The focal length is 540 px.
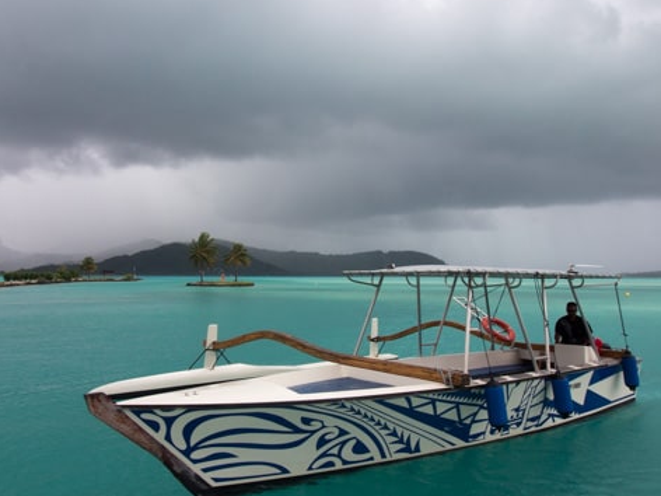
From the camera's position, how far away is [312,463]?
339 inches

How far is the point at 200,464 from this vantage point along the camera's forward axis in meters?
7.91

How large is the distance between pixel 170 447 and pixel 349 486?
329cm

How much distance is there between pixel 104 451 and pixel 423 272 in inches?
309

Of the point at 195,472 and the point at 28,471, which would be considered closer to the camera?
the point at 195,472

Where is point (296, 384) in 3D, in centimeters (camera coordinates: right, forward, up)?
(-70, 1057, -279)

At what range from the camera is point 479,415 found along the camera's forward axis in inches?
406

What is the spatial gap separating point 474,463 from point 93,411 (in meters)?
7.20

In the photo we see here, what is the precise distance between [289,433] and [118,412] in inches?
103

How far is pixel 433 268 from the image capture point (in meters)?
10.9

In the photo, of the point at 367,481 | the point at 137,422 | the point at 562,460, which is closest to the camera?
the point at 137,422

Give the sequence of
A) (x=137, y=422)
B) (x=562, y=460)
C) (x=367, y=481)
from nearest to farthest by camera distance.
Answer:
(x=137, y=422)
(x=367, y=481)
(x=562, y=460)

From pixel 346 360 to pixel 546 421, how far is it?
16.1 ft

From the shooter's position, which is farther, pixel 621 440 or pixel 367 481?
pixel 621 440

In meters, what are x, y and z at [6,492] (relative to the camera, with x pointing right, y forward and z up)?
(-5.71, 8.95, -4.33)

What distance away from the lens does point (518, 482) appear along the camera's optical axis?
9729 mm

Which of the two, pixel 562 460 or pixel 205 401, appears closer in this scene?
pixel 205 401

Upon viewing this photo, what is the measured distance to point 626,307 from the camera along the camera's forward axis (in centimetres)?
6663

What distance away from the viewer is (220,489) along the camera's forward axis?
821cm

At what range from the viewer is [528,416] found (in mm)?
11389

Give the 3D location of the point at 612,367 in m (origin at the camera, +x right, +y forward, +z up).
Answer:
(7.17, 13.84, -3.13)

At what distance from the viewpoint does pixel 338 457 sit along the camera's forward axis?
8.83 meters

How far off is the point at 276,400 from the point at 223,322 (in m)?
36.9
